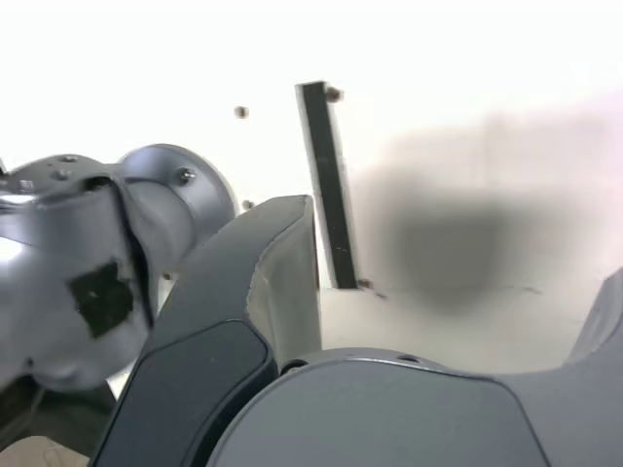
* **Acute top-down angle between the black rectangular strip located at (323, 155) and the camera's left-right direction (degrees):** 80
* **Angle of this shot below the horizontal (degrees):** 61
